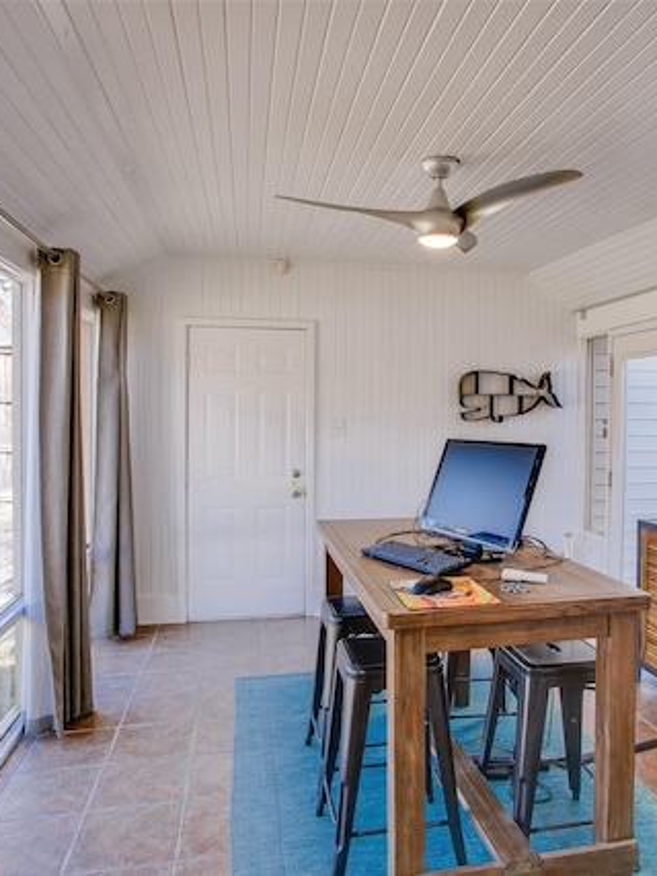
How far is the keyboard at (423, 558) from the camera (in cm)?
232.2
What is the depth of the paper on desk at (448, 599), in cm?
193.5
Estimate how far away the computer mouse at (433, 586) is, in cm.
198.3
